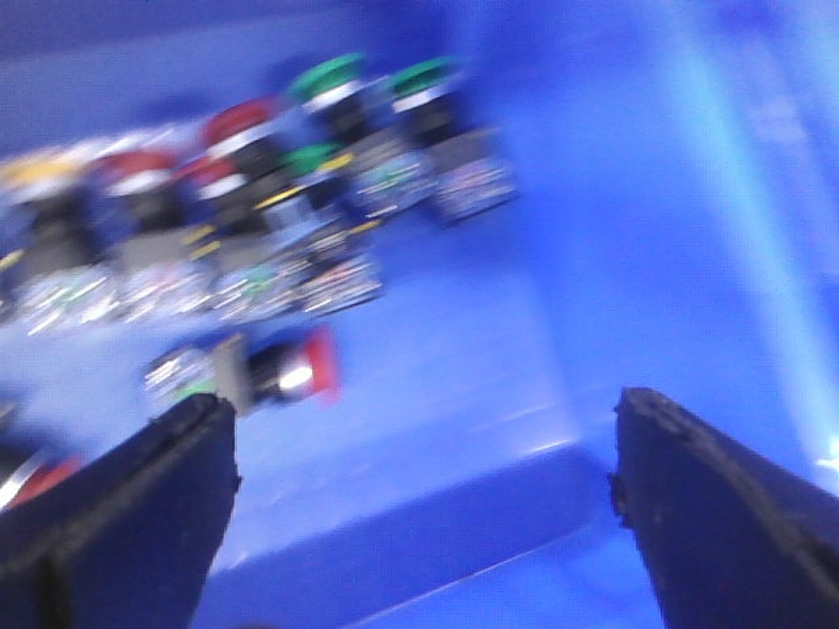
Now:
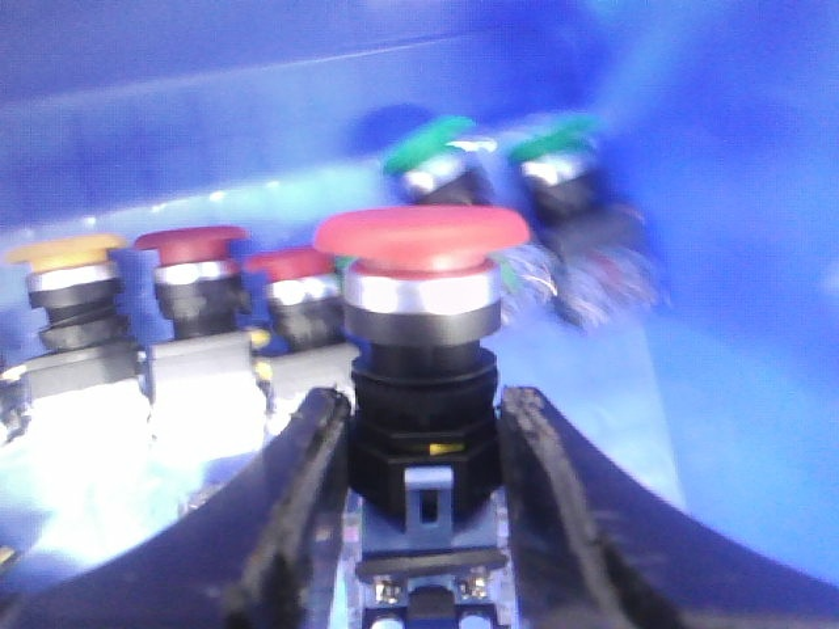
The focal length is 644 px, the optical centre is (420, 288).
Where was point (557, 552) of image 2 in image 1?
on the gripper
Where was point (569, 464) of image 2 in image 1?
on the gripper
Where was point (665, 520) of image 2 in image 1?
on the gripper
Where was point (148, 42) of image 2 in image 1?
out of view
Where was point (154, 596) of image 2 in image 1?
on the gripper
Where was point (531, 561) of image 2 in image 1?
on the gripper
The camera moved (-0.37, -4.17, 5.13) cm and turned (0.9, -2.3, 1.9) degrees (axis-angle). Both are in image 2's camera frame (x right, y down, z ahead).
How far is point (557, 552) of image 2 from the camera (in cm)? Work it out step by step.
Match in image 1: it moves with the camera, so can't triangulate
Estimated depth ≈ 7.9 cm
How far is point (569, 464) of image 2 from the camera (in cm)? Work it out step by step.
Match in image 1: it moves with the camera, so can't triangulate
Estimated depth ≈ 8.5 cm
